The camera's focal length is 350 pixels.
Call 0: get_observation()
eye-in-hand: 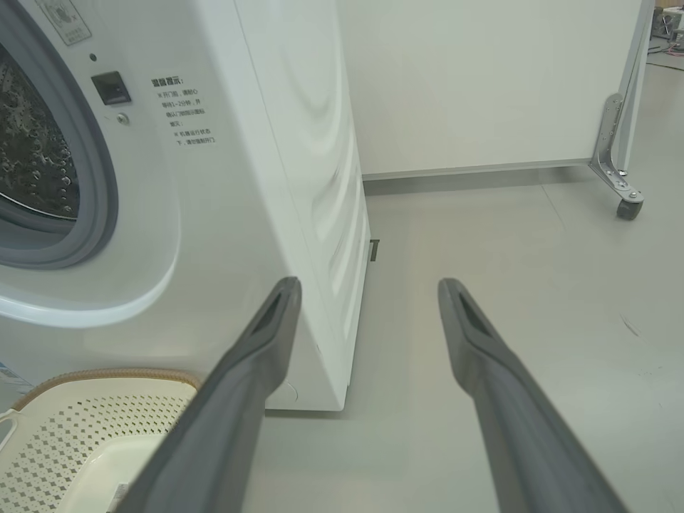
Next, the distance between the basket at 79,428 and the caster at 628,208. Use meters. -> 1.092 m
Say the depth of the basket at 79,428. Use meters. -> 0.504 m
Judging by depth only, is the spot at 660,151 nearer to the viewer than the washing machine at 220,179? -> no
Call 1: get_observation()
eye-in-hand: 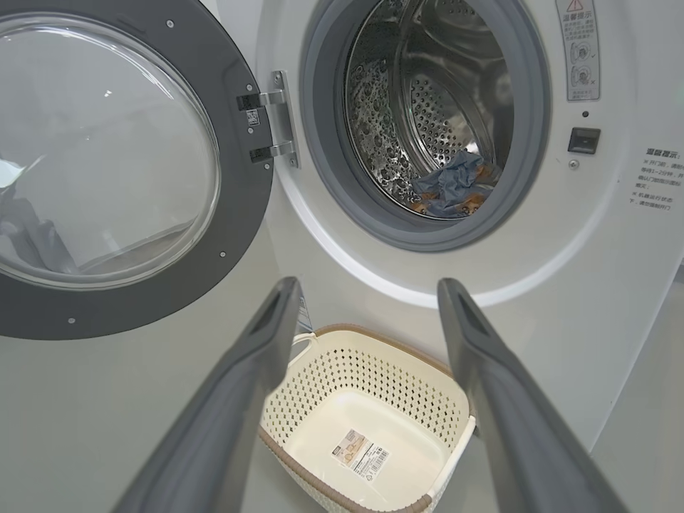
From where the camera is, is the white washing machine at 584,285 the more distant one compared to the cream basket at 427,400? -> no
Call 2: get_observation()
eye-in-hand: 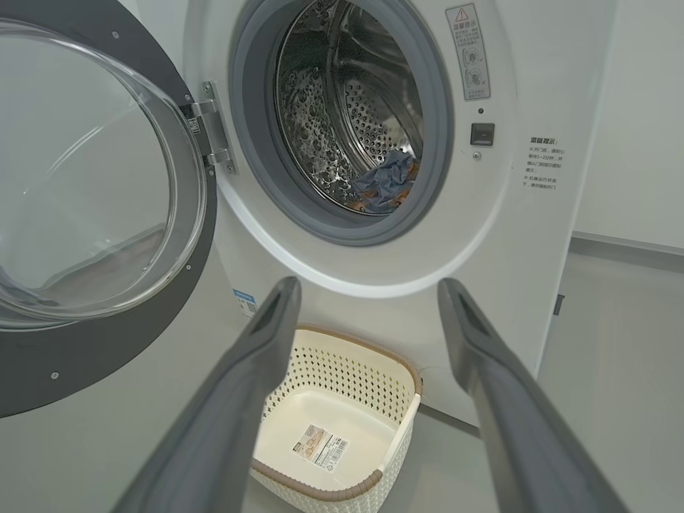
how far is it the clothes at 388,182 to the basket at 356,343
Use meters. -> 0.274 m
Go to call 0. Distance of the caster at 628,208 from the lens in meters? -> 0.733 m
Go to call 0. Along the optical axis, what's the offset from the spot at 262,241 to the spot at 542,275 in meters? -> 0.357 m
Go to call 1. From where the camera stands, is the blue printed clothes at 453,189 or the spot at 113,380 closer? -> the blue printed clothes at 453,189
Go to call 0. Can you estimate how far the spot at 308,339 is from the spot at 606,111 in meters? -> 0.846 m
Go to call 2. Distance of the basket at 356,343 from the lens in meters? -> 0.564 m
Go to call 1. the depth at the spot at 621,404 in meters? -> 0.559 m
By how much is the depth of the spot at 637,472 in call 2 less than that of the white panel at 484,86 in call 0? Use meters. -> 0.277 m
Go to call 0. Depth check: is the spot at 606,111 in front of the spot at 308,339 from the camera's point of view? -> no
